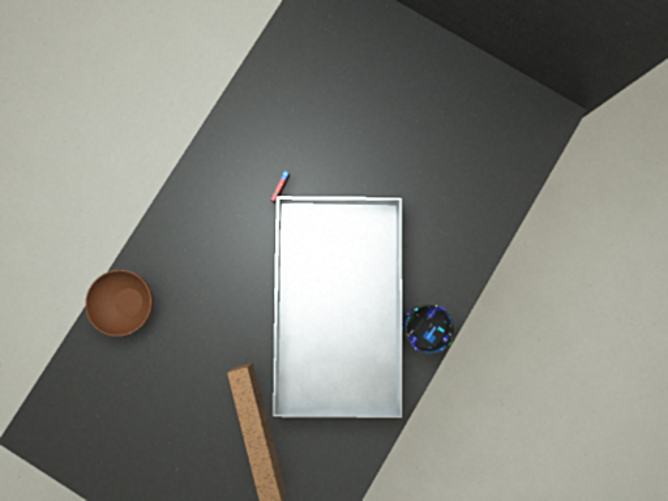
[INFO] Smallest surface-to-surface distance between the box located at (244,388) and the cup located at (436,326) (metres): 0.247
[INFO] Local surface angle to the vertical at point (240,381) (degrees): 90
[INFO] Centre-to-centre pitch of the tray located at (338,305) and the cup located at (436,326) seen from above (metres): 0.145
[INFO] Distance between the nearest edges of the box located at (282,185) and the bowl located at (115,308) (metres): 0.236
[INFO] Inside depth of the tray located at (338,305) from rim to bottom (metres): 0.050
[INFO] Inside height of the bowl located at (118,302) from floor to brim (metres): 0.040
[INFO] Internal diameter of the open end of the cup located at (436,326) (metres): 0.072
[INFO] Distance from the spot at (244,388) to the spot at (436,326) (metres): 0.319
